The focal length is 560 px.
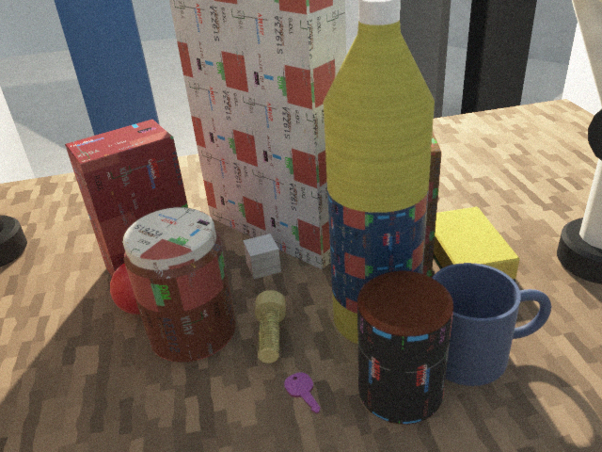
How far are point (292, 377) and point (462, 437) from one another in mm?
156

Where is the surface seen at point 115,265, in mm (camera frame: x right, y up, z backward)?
(-201, -42, -612)

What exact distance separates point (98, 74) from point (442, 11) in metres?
1.538

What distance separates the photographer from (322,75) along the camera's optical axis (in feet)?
1.732

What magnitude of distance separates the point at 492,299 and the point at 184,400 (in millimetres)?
296

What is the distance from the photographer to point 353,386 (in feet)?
1.645

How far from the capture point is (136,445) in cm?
46.8

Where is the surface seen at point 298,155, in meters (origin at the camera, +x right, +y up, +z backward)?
(-0.002, 0.072, -0.577)

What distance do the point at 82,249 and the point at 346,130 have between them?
43.5cm

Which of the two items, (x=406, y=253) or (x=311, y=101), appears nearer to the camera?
(x=406, y=253)

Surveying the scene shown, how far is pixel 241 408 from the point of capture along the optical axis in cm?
49.1

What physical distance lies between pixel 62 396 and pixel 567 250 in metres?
0.530

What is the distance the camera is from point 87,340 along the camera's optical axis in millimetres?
575

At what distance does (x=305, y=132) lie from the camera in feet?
1.819

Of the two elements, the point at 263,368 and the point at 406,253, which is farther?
the point at 263,368

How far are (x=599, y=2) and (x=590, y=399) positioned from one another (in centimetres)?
34.4

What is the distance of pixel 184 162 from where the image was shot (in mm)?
892

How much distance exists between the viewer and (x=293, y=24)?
0.499 meters

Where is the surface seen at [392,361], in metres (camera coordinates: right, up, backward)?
(0.070, -0.102, -0.422)

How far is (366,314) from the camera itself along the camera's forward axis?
1.383 ft
